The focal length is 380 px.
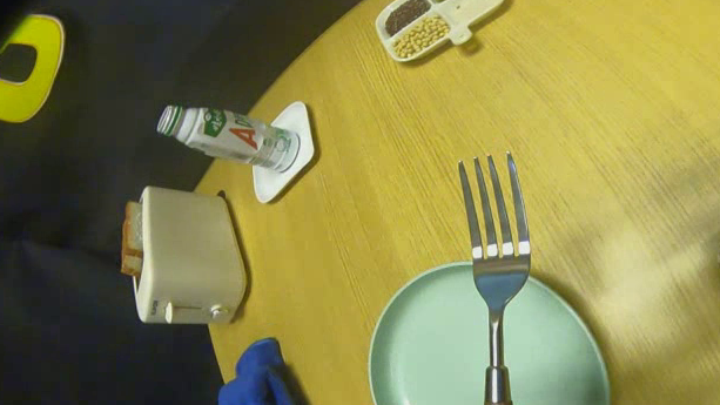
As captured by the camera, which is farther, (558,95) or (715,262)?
(558,95)

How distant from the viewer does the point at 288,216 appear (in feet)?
1.642

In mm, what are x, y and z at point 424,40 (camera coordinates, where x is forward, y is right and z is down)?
(403, 54, -213)

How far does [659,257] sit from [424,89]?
0.985 ft

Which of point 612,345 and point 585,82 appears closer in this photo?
point 612,345

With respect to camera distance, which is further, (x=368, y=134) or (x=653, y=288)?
(x=368, y=134)

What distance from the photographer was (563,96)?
0.904ft

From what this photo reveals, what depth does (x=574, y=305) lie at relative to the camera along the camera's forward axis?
21.6cm

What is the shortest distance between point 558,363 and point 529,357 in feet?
0.073

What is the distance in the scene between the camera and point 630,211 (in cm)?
20.9

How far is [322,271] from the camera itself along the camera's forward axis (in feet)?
1.362

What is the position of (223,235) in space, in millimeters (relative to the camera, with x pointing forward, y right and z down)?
(566, -212, 45)

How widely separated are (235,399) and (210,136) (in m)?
0.343

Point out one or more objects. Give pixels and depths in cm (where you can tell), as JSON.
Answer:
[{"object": "desk", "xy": [680, 107], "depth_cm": 20.2}, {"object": "plate", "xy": [432, 353], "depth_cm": 27.7}, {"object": "fork", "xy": [493, 243]}]

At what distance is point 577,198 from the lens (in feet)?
0.787

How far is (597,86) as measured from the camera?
256mm

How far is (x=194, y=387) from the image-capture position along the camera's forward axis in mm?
601

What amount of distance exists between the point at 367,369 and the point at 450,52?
1.256 feet
